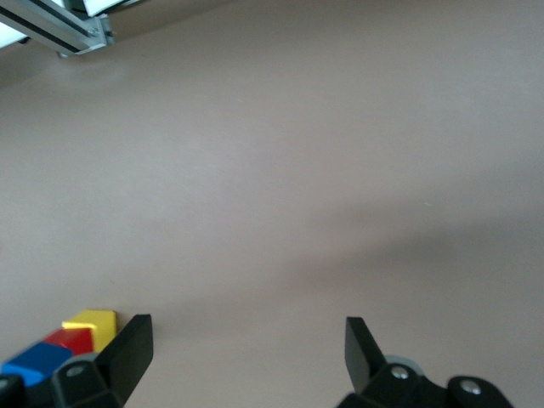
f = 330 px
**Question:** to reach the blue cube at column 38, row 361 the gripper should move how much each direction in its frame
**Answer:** 26.2 cm to the left, 14.7 cm down and 20.3 cm forward

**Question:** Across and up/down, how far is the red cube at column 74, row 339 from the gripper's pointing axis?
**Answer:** 24.8 cm to the left and 14.5 cm down

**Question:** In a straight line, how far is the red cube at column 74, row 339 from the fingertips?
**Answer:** 38.0 cm

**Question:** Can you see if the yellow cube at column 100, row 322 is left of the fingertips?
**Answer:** Yes

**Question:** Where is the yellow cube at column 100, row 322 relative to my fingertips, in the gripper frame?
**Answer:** 23.7 cm to the left, 14.4 cm down and 29.5 cm forward

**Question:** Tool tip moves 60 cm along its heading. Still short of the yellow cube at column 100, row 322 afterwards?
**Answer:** No

